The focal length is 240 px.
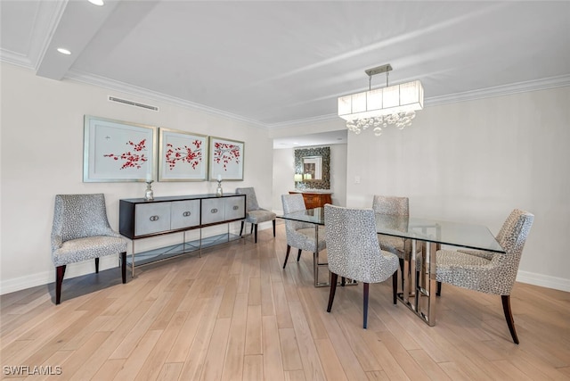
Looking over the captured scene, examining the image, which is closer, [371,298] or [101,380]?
[101,380]

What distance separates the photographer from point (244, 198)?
14.1ft

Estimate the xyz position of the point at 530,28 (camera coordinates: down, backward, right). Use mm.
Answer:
(-1227, -1853, 1868)

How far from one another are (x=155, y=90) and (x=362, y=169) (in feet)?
11.0

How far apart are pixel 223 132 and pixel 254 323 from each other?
3.39m

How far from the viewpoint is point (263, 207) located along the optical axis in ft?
17.6

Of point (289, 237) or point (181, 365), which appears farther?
point (289, 237)

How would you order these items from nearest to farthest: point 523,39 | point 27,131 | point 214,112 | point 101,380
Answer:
1. point 101,380
2. point 523,39
3. point 27,131
4. point 214,112

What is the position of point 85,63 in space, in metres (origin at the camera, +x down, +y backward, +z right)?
(-1.31, -2.52, -2.07)

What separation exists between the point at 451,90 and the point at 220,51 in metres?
2.89

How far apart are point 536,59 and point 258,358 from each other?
3.56 metres

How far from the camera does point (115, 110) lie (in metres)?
3.12

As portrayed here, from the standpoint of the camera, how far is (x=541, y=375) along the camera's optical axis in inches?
59.4

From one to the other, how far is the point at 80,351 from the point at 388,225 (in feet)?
8.70

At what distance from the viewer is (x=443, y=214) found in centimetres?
342

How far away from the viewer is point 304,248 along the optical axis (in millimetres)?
2832

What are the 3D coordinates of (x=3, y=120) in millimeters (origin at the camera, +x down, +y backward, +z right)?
(-671, -2352, -2724)

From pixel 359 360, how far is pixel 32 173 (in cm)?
350

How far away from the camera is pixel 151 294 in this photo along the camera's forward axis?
8.17ft

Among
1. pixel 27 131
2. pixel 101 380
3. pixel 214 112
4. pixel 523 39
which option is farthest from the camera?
pixel 214 112

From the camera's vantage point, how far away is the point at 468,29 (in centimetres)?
188

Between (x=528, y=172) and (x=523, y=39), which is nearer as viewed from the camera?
(x=523, y=39)

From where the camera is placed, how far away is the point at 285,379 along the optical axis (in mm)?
1458
